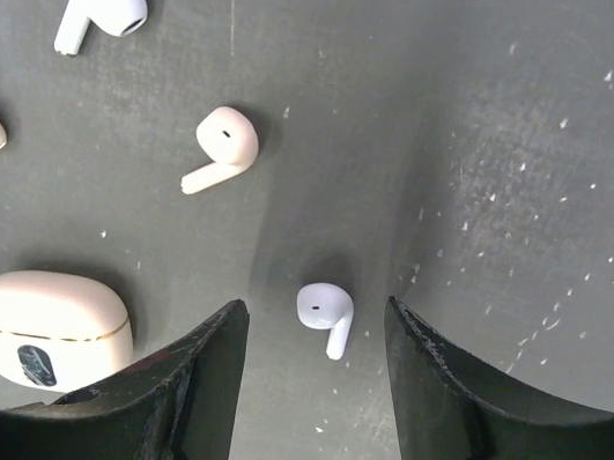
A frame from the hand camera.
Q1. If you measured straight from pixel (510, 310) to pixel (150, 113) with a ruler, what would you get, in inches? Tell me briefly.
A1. Just about 5.1 inches.

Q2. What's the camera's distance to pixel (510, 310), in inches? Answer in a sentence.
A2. It's roughly 5.8 inches from the lens.

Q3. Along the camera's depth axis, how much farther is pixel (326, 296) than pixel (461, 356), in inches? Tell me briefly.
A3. Approximately 1.9 inches.

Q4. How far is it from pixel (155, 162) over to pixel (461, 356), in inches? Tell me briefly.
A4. 4.2 inches or so.

